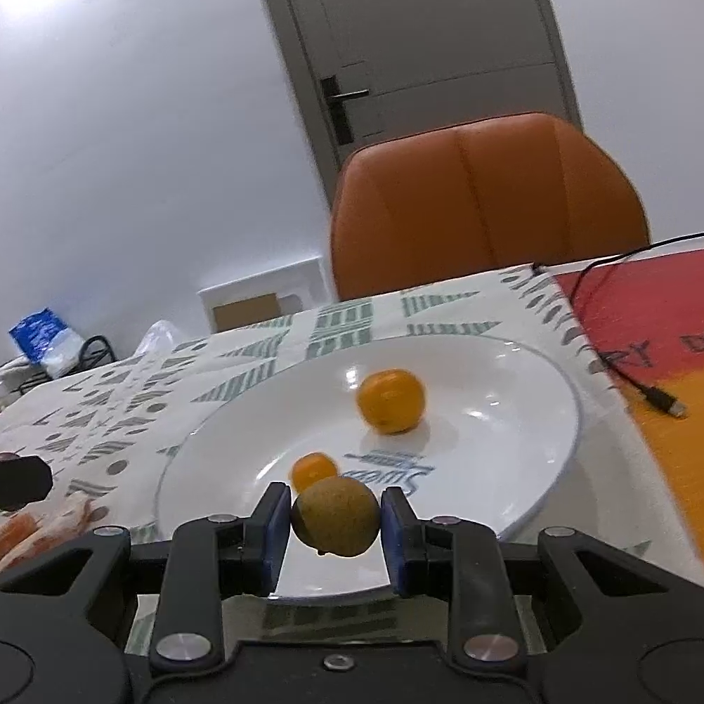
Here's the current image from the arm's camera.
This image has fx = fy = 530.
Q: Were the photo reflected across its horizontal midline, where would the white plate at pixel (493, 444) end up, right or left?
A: Right.
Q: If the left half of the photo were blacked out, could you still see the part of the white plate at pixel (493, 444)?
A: Yes.
